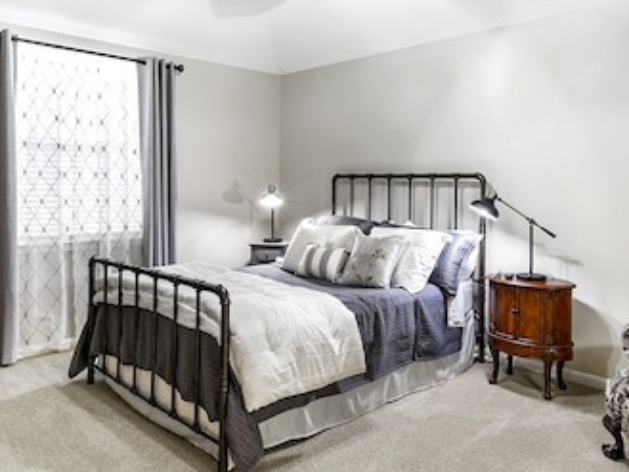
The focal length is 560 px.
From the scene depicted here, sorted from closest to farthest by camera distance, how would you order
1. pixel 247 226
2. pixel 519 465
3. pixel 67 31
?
pixel 519 465 → pixel 67 31 → pixel 247 226

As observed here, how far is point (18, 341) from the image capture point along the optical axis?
4.45 m

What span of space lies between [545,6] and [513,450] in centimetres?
289

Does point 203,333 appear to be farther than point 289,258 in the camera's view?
No

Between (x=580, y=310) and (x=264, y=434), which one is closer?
(x=264, y=434)

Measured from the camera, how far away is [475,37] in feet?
13.8

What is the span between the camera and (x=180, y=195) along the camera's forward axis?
5.31 metres

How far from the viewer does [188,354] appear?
2.96 metres

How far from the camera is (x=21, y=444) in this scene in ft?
10.3

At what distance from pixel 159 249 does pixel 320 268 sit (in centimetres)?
174

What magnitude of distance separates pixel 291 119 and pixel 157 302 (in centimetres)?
320

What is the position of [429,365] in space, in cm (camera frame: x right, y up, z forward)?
(79, -86, 382)

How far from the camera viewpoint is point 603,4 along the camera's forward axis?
136 inches

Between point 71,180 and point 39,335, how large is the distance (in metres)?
1.22

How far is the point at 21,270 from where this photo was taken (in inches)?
178

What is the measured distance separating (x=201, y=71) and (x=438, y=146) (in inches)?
94.2

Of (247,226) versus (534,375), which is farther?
(247,226)

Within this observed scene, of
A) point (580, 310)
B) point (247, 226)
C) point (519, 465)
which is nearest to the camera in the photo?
point (519, 465)

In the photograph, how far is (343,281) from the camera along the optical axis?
152 inches

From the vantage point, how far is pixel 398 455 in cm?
292

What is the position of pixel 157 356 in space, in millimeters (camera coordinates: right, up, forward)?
(-834, -638, 3205)

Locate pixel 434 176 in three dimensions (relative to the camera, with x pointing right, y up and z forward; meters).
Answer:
(1.02, 0.50, 4.57)

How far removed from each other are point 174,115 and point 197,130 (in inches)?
12.9
